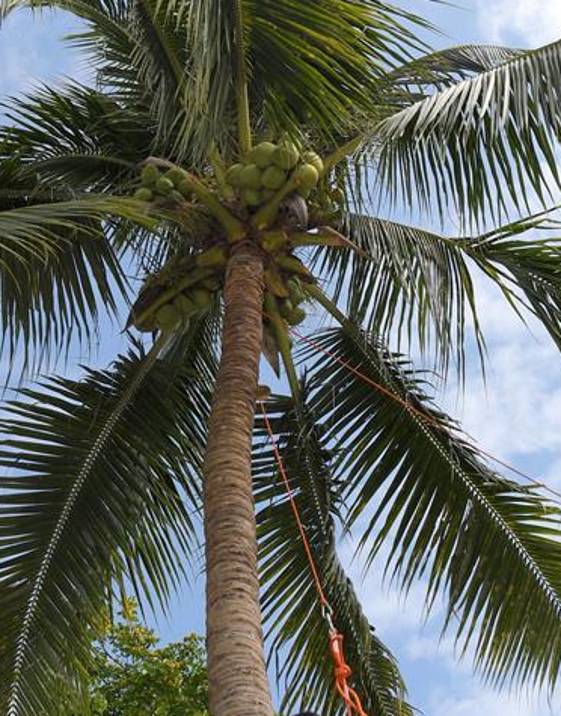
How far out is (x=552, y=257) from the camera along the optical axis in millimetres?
7896

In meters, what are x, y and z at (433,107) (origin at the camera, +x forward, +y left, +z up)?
(6.86, -0.78, 1.27)

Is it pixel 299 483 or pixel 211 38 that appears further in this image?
pixel 299 483

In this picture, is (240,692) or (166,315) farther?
(166,315)

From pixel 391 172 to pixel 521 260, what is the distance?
3.12ft

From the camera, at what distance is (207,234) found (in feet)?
22.5

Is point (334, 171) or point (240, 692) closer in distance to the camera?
point (240, 692)

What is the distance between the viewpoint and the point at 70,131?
27.0 ft

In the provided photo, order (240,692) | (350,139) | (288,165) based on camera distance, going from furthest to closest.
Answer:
1. (350,139)
2. (288,165)
3. (240,692)

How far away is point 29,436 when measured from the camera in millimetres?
7323

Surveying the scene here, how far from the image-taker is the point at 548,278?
7.84 meters

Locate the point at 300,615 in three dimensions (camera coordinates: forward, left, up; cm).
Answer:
(792, -12, -156)

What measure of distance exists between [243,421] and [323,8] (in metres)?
2.16

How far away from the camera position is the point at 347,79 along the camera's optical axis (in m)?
7.19

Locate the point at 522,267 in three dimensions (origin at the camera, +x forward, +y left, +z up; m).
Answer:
(7.88, -1.42, 0.53)

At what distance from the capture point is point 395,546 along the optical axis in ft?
25.9

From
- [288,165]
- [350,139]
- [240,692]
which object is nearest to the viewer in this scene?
[240,692]

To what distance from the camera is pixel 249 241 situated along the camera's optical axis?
678cm

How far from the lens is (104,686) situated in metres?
13.7

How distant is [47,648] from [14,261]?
2197 mm

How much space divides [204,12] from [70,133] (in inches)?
81.1

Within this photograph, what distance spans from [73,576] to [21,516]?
0.43m

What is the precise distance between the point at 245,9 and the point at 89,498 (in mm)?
2679
